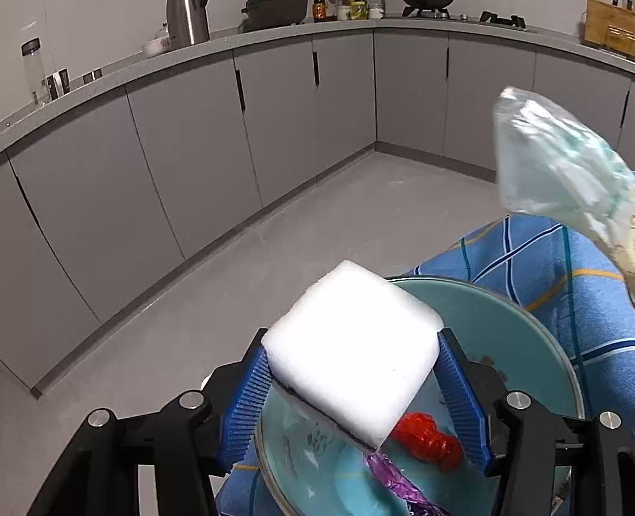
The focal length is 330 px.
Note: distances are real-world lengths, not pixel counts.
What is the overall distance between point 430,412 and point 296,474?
20.8 cm

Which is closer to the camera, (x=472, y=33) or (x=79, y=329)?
(x=79, y=329)

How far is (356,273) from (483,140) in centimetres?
158.4

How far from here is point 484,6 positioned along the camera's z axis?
1336 mm

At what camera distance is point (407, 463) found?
1.083 feet

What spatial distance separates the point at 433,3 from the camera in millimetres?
1282

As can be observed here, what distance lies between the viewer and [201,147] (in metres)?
1.05

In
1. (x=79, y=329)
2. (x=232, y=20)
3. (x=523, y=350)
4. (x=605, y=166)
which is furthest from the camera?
(x=232, y=20)

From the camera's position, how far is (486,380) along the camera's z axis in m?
0.08

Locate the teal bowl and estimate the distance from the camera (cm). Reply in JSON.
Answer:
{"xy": [543, 336], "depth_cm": 20.3}

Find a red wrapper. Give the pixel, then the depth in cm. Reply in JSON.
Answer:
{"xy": [429, 442], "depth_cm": 32.7}

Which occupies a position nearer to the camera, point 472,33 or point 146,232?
point 146,232

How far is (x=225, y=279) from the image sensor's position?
47.59 inches

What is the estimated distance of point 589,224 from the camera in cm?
6.7

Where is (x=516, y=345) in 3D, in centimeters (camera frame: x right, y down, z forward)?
(16.0, 7.3, 23.1)

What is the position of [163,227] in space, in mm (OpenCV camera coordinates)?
(-530, -102, 1058)

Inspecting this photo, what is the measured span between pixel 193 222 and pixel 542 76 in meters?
1.52

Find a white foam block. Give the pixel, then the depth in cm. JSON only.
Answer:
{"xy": [353, 352], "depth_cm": 10.7}

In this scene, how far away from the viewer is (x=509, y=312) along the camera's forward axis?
231 millimetres

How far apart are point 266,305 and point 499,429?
1056 millimetres

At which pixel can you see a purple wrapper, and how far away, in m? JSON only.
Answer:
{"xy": [421, 504], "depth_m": 0.238}
